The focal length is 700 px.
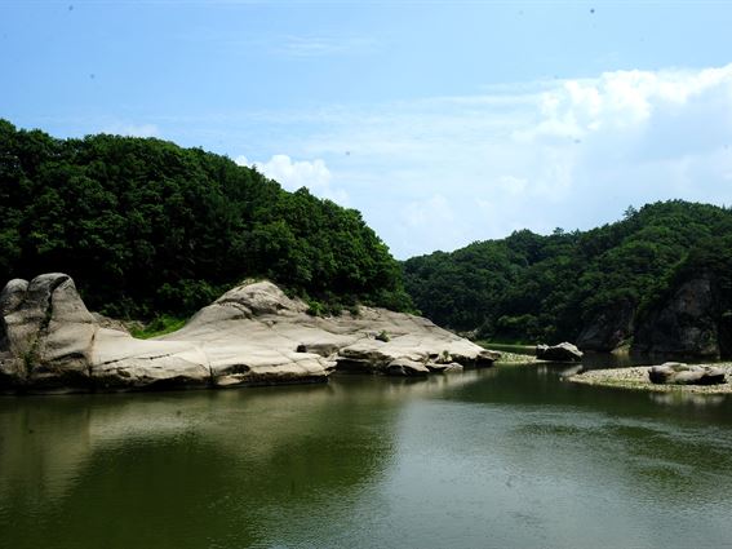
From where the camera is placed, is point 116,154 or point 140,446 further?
point 116,154

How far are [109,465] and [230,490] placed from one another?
15.9 feet

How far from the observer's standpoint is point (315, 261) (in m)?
67.8

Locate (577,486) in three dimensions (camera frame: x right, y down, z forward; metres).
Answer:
(6.14, 6.15, 20.40)

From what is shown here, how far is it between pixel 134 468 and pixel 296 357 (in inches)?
958

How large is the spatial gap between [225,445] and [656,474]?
14257 millimetres

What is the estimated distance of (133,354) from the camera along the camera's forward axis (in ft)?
124

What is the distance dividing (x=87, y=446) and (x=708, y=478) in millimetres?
20211

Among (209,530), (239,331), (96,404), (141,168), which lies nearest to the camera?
(209,530)

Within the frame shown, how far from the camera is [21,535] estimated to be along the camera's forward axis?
15054 mm

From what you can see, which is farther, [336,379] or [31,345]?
[336,379]

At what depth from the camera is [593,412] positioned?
114 feet

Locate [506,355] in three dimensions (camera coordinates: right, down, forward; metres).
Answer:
(15.53, 8.99, 77.45)

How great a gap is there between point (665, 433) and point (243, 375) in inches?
922

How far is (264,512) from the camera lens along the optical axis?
672 inches

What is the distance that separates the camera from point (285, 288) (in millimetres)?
62941

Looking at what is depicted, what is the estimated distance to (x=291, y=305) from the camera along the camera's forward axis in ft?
190

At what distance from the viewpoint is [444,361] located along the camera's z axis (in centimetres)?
6105

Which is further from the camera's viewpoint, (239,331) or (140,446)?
(239,331)

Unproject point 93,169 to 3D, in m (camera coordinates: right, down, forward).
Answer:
(-23.89, -9.17, 60.58)

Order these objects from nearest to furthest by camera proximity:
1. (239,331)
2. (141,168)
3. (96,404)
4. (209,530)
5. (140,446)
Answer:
(209,530) < (140,446) < (96,404) < (239,331) < (141,168)

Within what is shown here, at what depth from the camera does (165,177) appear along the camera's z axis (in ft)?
211

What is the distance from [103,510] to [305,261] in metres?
49.1
